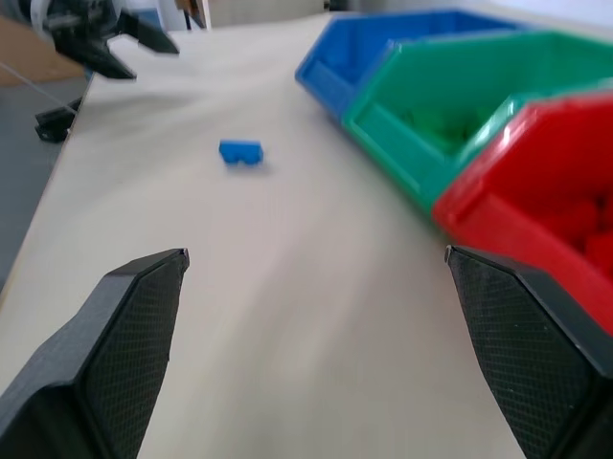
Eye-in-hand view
Prompt: The block at (240, 151) — depth (metres)? No need to be exact.
Response: In camera coordinates, the block at (240, 151) has a depth of 0.28m.

Prompt: What distance is there between the block at (240, 151) and the surface at (124, 377) (metres)? No need to be exact.
Response: Straight-line distance, the block at (240, 151) to the surface at (124, 377): 0.23m.

Prompt: Say which is nearer to the lens: the surface at (241, 333) or the surface at (124, 377).
Response: Depth-wise, of the surface at (241, 333) and the surface at (124, 377), the nearer is the surface at (124, 377).

Prompt: Which of the surface at (349, 44) or the surface at (565, 328) is the shorter distance from the camera?
Response: Comparing how far the surface at (349, 44) and the surface at (565, 328) are from the camera, the nearer is the surface at (565, 328).

Prompt: In this picture, how far from the camera is the surface at (152, 289) (metres)? No need to be exact.
Response: In camera coordinates, the surface at (152, 289) has a depth of 0.08m.

